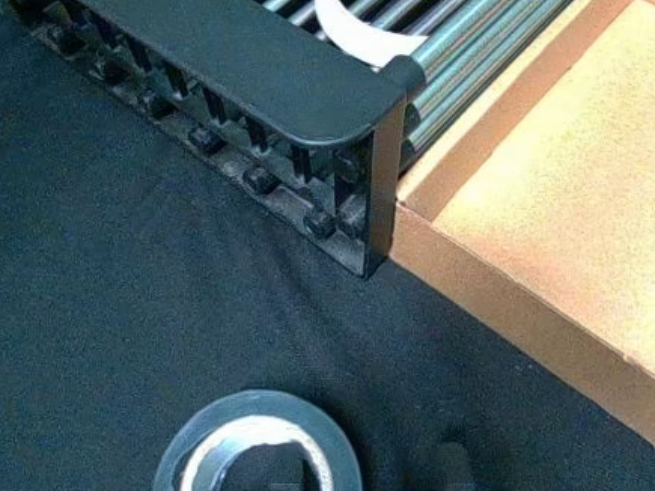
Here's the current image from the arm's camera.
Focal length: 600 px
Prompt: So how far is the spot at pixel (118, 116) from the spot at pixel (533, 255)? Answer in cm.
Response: Around 18.5 cm.

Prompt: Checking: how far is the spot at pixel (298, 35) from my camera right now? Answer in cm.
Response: Around 16.0 cm.

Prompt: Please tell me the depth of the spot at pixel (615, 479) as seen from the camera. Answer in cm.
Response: Around 17.7 cm.

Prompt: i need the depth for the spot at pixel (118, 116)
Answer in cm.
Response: Around 26.7 cm.

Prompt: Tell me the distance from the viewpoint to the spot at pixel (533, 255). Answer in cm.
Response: Around 22.0 cm.

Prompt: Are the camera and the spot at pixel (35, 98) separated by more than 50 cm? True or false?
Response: False.

